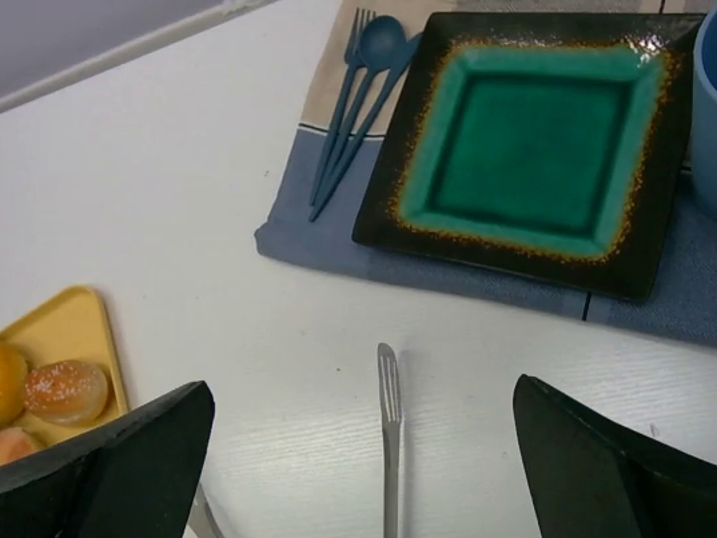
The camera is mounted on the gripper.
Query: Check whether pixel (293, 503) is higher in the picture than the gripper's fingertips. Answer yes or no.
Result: No.
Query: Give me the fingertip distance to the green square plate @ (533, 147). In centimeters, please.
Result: 30.1
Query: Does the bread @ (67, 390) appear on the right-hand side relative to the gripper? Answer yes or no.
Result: No.
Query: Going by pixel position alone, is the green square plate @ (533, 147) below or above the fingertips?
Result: Above.
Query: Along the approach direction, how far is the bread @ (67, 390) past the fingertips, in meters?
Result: 0.152
